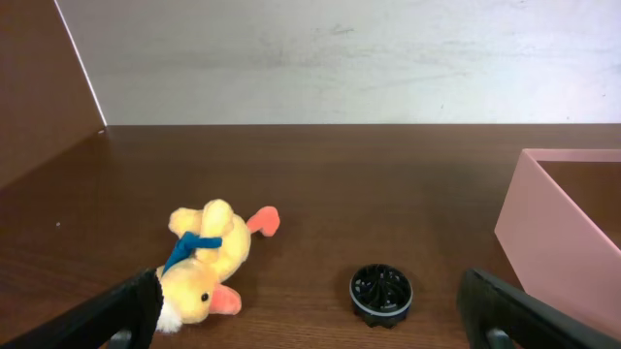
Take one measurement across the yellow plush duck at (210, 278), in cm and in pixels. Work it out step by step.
Actual size ≈ 9.8 cm
Edges: (200, 321), (228, 205)
Size in pixels = √((228 − 200)² + (321 − 205)²) = 119 px
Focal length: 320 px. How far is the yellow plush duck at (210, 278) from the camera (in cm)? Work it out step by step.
Depth = focal length × actual size / size in pixels = 320 × 9.8 / 119 = 26.4 cm
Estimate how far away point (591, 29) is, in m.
0.490
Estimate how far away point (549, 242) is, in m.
0.251
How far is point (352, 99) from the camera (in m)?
0.598
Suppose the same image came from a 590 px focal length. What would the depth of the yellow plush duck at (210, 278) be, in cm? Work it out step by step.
Depth = focal length × actual size / size in pixels = 590 × 9.8 / 119 = 48.6 cm
